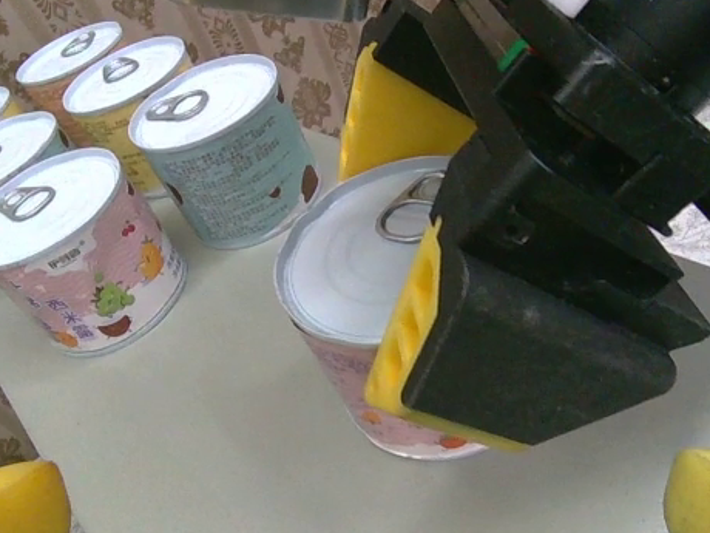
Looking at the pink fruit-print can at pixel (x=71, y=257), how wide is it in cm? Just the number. 6.7
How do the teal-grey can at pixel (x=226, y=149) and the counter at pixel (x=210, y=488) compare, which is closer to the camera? counter
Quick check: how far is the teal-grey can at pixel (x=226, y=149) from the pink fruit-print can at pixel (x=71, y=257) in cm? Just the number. 7.7
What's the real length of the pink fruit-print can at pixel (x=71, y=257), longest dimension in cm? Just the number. 9.7
